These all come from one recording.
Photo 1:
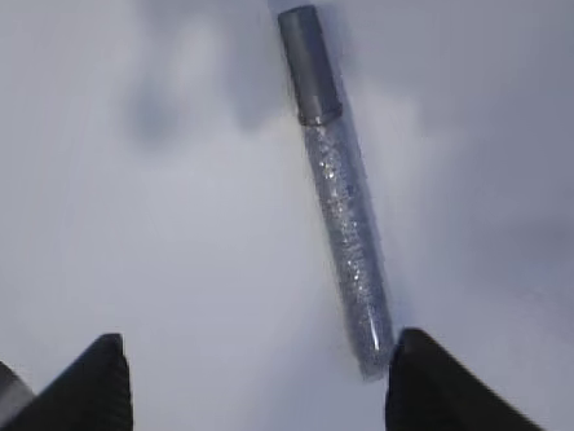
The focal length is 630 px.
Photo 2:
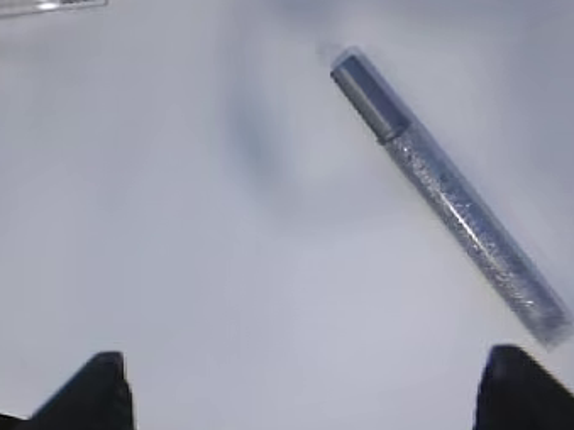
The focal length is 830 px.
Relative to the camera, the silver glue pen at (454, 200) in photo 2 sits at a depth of 29.8 cm.
